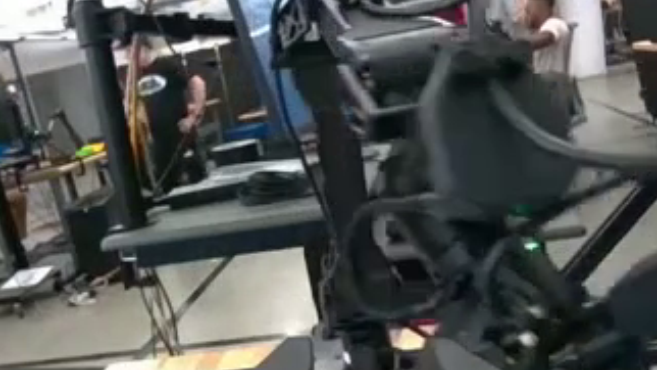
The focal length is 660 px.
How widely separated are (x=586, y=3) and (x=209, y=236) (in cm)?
472.5

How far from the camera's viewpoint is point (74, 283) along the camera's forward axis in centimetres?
454.5

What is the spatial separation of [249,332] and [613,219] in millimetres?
2640

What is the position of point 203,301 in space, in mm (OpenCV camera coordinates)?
(-708, 655, 3660)

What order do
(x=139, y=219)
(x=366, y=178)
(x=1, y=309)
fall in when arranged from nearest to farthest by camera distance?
(x=366, y=178) → (x=139, y=219) → (x=1, y=309)

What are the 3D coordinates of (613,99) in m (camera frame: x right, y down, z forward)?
(2.062, -0.612, 4.926)

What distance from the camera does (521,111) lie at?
28.7 cm

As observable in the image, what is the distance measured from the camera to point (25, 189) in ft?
15.533

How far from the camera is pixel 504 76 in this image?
0.958ft

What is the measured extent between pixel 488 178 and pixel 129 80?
1.016m

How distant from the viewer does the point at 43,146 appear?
15.313 ft

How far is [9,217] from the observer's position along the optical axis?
181.17 inches

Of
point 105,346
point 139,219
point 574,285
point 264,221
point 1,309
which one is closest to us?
point 574,285

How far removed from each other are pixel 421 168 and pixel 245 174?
3.226ft

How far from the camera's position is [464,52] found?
288mm

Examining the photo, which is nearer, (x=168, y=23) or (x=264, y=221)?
(x=264, y=221)

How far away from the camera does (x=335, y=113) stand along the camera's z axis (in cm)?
63.9

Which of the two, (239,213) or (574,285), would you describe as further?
(239,213)

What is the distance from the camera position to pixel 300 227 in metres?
1.071

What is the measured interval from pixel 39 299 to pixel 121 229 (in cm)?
369.2

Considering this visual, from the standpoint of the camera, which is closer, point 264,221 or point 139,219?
point 264,221

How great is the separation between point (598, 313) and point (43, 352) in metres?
3.633

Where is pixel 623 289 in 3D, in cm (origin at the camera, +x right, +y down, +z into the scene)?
(13.3, 4.7, 29.8)
